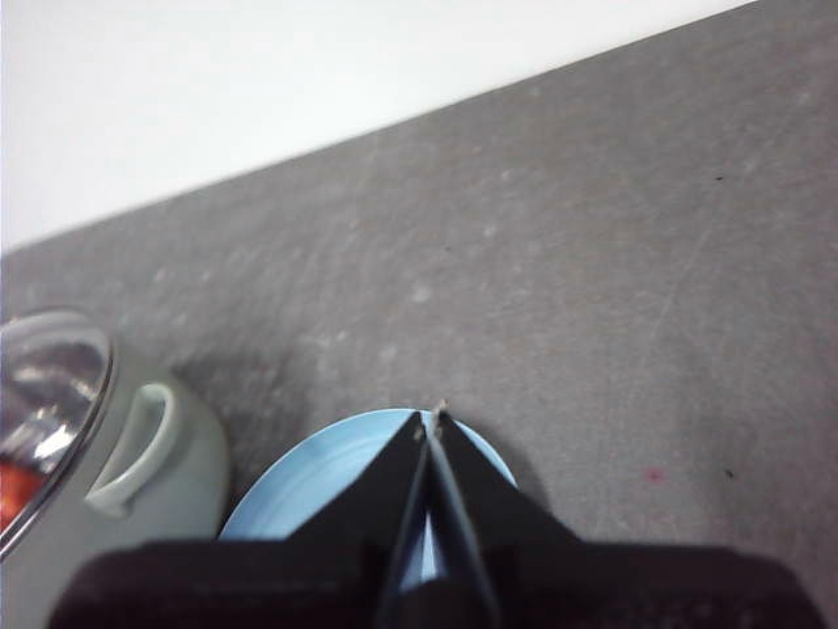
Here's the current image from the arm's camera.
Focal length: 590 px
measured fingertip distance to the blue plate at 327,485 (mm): 286
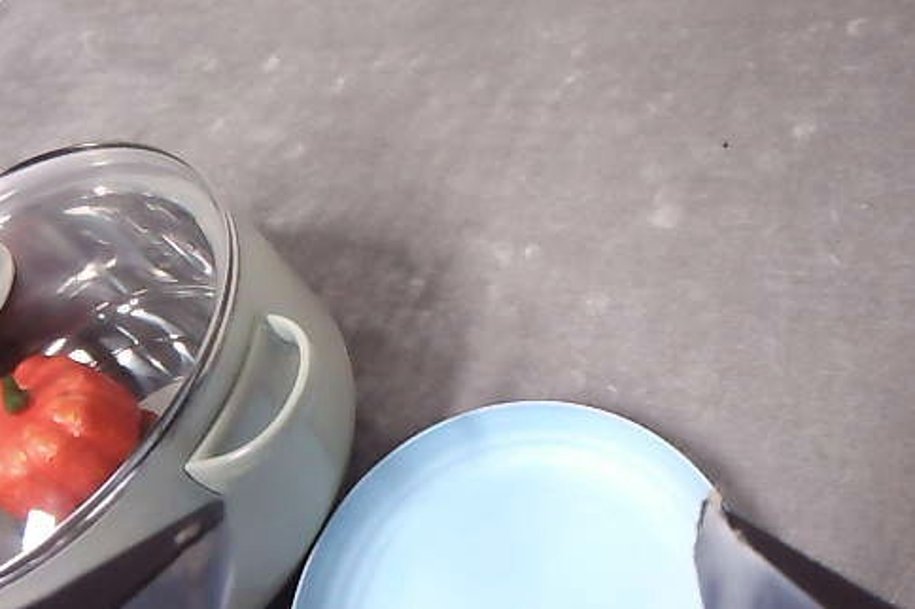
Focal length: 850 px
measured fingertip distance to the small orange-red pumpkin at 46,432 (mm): 300
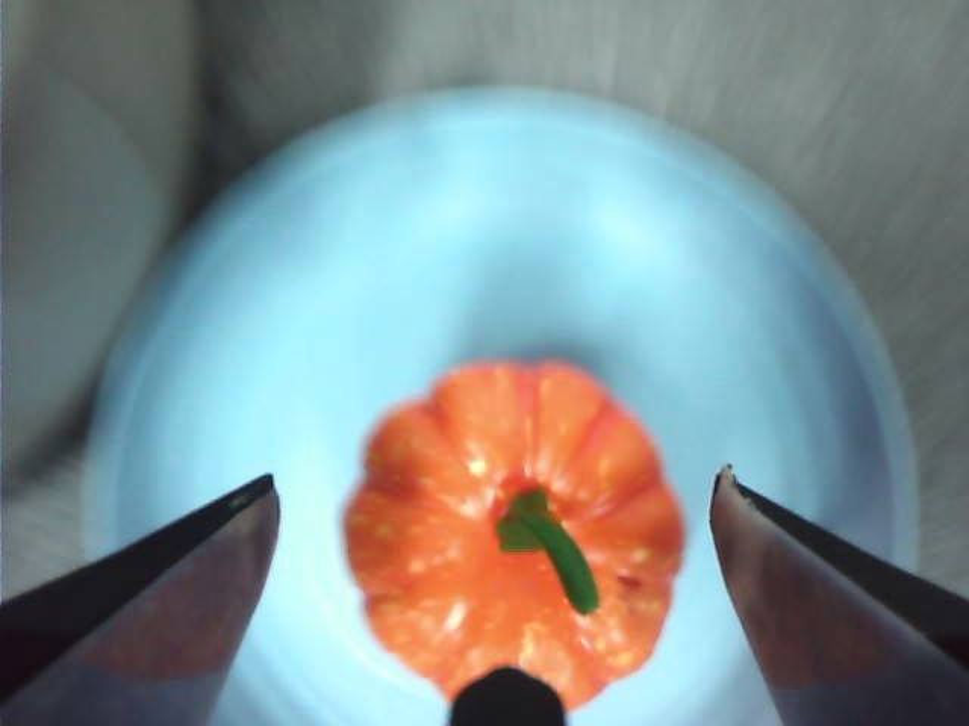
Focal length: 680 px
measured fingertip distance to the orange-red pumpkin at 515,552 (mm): 15
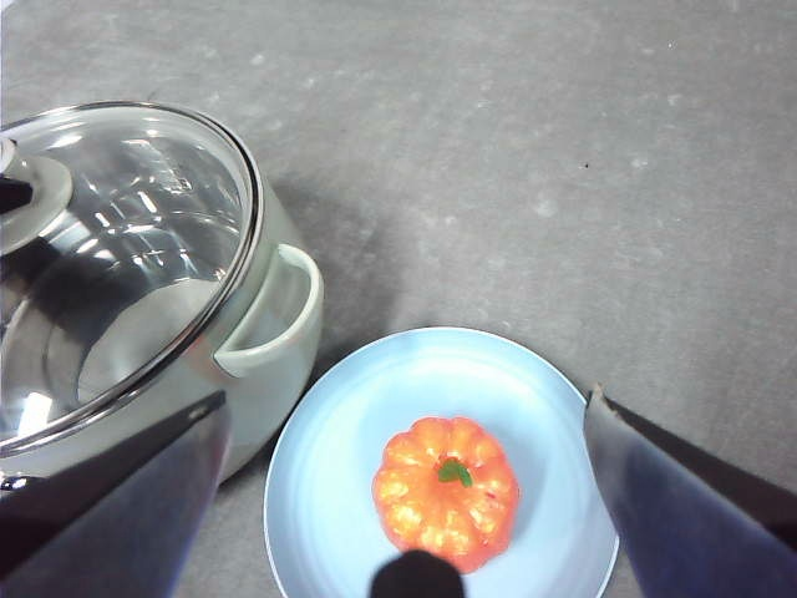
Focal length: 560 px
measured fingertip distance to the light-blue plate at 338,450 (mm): 241
